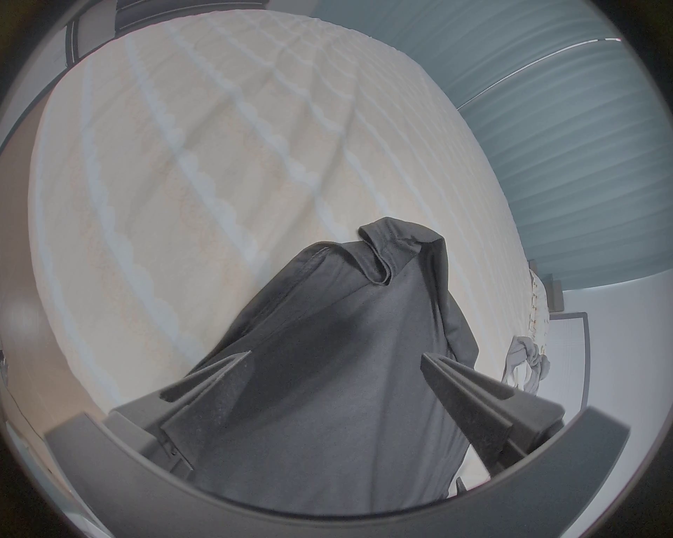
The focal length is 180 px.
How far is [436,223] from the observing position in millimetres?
247

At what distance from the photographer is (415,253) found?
0.598 feet

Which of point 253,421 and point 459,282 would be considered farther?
point 459,282

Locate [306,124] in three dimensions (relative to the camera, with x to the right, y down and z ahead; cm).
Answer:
(-3.1, -15.1, 15.9)

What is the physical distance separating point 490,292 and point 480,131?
128.4cm

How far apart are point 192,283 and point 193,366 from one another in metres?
0.057

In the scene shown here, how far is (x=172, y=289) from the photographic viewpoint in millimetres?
95

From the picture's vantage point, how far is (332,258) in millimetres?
144

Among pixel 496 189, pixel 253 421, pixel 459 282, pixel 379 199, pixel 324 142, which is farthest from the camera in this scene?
pixel 496 189

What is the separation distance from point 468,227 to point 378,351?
12.59 inches

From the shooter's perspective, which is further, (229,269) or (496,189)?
(496,189)

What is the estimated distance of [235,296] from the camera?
11.5 centimetres

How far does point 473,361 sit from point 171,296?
395 mm

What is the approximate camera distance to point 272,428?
0.103m

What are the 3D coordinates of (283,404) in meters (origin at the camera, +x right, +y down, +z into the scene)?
(-0.038, 0.099, 0.111)

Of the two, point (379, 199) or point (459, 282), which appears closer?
point (379, 199)

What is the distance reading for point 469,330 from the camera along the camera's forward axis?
242 mm

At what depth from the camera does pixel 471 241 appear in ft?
1.032

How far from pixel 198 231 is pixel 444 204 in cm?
33.7

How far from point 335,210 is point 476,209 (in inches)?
16.60

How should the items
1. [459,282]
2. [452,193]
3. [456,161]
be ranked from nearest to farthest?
[459,282] < [452,193] < [456,161]

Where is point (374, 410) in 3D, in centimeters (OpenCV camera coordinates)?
(3.7, 13.9, 14.8)

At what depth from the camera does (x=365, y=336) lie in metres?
0.153
